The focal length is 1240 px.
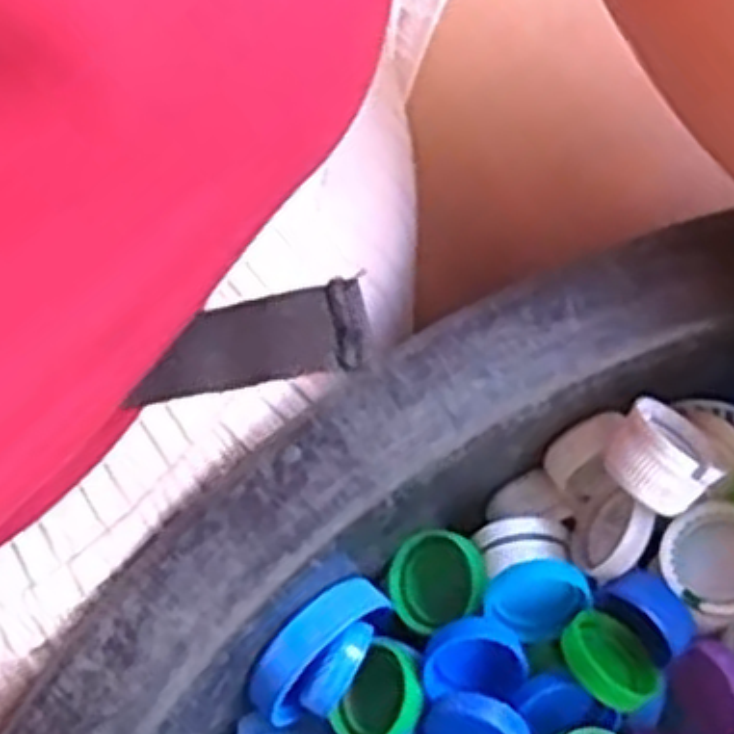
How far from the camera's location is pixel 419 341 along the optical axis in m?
0.350

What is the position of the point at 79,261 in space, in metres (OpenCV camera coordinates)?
(-0.055, -0.020, 0.243)

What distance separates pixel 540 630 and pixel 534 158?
159 millimetres

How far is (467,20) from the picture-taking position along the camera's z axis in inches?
17.21

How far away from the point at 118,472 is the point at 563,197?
0.177 meters

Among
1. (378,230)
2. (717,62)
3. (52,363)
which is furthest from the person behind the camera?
(378,230)

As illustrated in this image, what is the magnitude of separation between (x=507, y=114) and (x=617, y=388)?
4.44 inches

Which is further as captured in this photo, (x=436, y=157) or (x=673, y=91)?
(x=436, y=157)

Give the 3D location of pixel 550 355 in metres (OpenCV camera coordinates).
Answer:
(0.051, -0.003, 0.345)

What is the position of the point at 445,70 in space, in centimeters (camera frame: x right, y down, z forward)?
(2.8, -10.2, 43.7)

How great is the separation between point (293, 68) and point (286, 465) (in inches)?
4.64

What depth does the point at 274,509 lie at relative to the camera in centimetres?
33.9

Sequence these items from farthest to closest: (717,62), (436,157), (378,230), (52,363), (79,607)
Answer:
(436,157) > (378,230) > (79,607) > (717,62) > (52,363)

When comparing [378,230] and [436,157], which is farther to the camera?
[436,157]

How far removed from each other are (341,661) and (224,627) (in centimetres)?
5.3

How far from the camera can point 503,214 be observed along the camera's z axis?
1.398ft

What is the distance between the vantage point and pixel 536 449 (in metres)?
0.378

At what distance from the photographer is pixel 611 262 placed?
35.2 centimetres

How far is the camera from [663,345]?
13.75 inches

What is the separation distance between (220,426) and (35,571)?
2.48 inches

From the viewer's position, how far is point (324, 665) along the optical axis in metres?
0.371

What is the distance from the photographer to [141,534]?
13.68 inches

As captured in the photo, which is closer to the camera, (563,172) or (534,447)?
(534,447)
